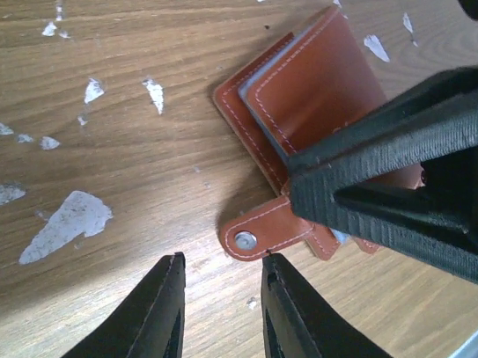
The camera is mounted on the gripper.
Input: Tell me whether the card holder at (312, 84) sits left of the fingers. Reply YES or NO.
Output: NO
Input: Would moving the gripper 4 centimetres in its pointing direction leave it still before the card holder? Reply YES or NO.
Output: YES
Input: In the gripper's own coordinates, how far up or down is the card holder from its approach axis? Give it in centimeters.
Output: up by 3 centimetres
